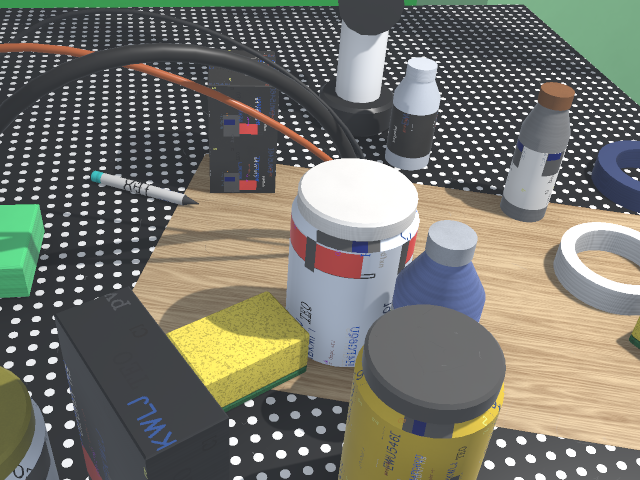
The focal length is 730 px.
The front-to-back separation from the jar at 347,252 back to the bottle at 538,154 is 19.5 centimetres.
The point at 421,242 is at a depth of 67.7 centimetres.
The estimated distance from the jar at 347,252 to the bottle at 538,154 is 28.1 centimetres.
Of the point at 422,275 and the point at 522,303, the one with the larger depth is the point at 522,303.
